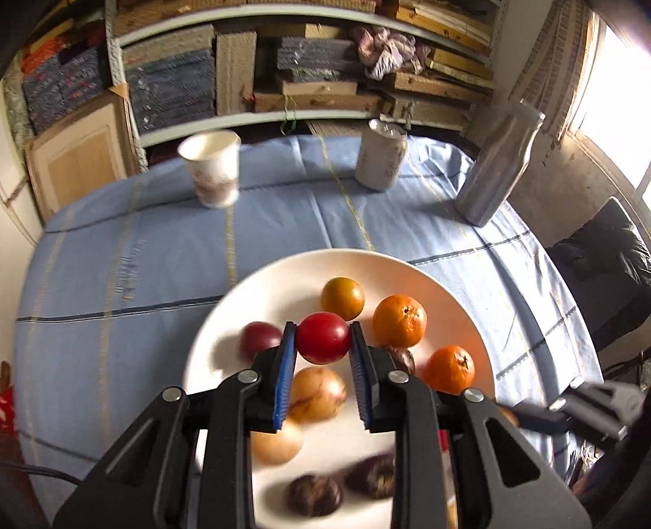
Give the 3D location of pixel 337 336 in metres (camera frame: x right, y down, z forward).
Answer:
(0.007, 0.031, 0.110)

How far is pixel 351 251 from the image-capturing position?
0.757ft

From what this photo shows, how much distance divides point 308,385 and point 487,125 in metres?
1.731

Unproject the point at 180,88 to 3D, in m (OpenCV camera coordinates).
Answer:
(-0.591, -0.753, 0.715)

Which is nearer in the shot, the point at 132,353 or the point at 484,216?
the point at 132,353

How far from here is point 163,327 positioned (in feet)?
0.662

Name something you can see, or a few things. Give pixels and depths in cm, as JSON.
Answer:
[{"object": "red fruit", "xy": [322, 338], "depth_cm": 10.9}, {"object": "counter", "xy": [122, 261], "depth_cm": 23.6}]

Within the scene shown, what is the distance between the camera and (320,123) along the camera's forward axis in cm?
106.5

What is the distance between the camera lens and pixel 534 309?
0.245 metres

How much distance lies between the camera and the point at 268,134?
996mm

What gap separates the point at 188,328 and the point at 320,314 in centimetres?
15.7

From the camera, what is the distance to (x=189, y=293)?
22.6 cm

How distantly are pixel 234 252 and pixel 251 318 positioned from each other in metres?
0.093

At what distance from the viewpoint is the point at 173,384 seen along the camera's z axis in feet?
0.572

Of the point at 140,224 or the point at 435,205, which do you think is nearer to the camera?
the point at 140,224

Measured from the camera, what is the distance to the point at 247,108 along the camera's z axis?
36.46 inches

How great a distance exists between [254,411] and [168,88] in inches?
46.58
